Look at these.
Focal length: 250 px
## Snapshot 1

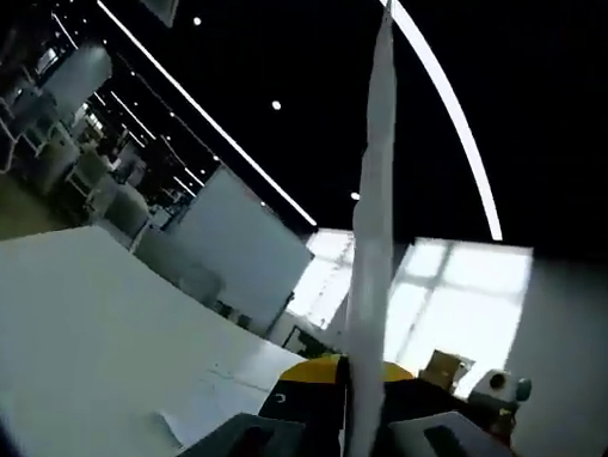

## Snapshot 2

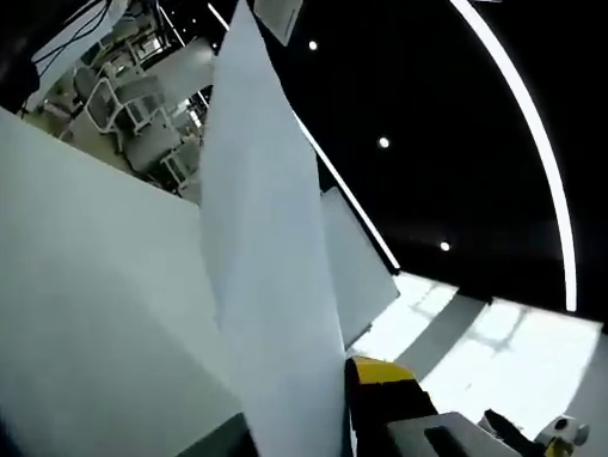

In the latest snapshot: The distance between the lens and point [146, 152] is 2.75 metres.
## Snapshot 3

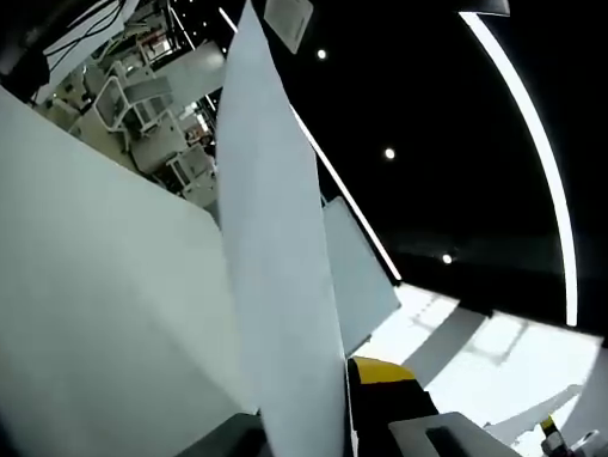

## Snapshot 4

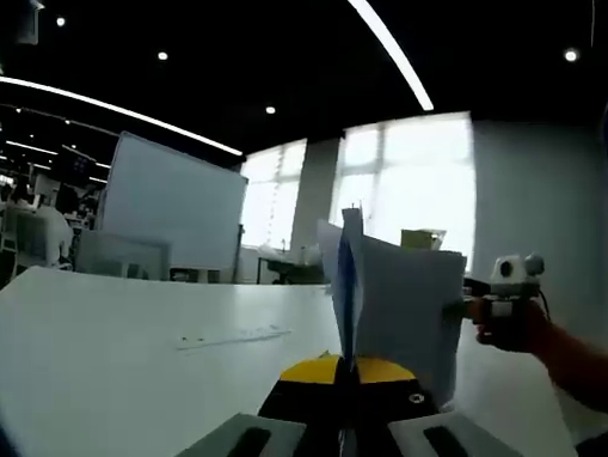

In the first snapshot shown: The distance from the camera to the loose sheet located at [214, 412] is 0.28 metres.
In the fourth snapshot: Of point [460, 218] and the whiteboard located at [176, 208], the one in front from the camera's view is the whiteboard located at [176, 208].
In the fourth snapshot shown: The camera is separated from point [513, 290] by 0.28 metres.
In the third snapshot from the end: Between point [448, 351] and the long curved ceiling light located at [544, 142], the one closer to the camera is the long curved ceiling light located at [544, 142].
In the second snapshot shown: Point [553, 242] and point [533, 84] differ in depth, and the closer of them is point [533, 84].
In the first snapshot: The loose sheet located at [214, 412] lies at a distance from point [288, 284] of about 1.37 metres.
